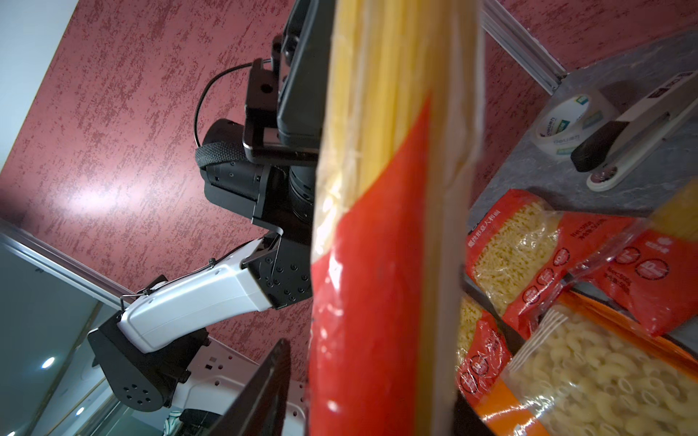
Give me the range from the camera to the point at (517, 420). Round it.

It's 24 cm away.

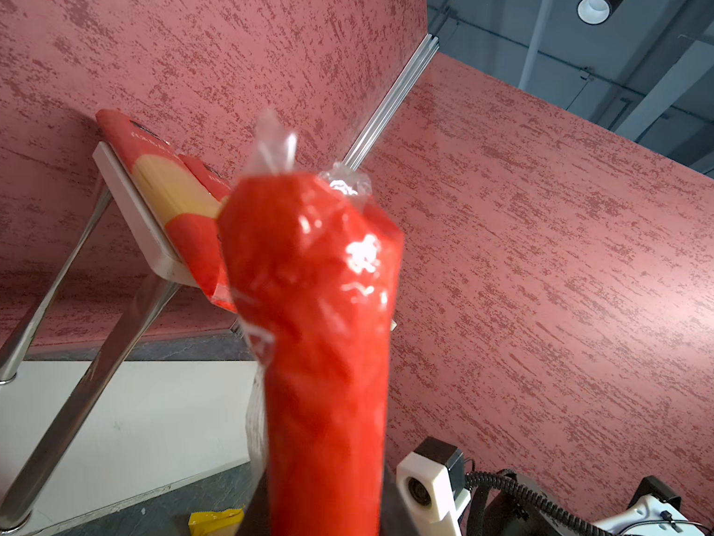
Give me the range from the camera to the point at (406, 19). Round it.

It's 74 cm away.

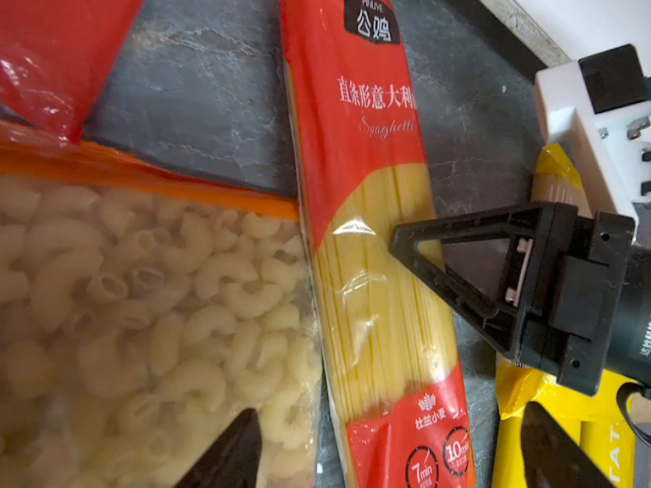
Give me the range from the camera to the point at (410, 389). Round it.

It's 19 cm away.

